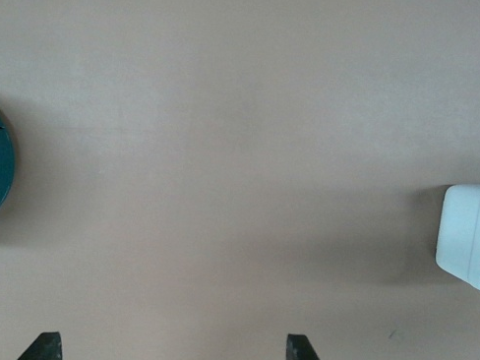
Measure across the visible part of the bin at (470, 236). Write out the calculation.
Actual span ≈ 14.7 cm
Opposite edges: (472, 185), (472, 285)
Span in pixels = 285 − 185 = 100 px
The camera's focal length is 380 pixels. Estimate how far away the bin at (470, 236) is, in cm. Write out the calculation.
Depth = focal length × actual span ÷ span in pixels = 380 × 14.7 ÷ 100 = 55.9 cm
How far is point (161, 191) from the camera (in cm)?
62.1
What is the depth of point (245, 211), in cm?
62.5
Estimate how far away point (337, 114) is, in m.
0.596
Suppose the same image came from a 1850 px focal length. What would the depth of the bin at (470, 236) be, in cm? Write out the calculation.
Depth = focal length × actual span ÷ span in pixels = 1850 × 14.7 ÷ 100 = 271.9 cm
